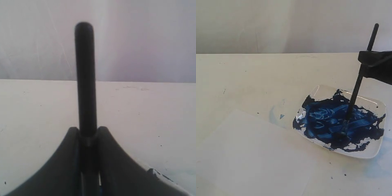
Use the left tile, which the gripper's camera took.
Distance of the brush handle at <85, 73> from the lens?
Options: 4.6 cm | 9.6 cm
9.6 cm
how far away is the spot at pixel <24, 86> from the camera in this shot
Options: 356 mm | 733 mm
733 mm
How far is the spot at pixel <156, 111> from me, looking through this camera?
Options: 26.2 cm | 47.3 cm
47.3 cm
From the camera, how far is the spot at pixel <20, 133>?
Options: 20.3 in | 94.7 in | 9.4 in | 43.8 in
20.3 in
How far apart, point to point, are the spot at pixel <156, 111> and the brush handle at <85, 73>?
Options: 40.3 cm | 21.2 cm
40.3 cm
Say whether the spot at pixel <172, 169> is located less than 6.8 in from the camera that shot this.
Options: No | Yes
No
